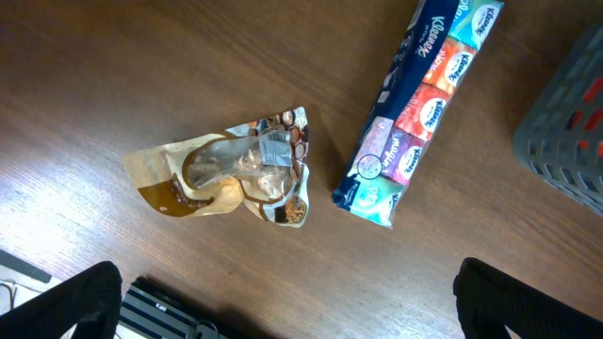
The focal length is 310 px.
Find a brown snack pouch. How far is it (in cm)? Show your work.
Position in the image: (237, 165)
Opposite edges: (151, 206), (305, 165)
Span in the image = √((305 - 151)² + (206 - 165)²) = 159 px
Real span ≈ 17.7 cm
Depth = focal length · real span / span in the image = 310 · 17.7 / 159 = 34.5 cm
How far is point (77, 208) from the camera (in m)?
0.40
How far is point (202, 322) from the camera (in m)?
0.40
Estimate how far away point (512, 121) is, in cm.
38.1
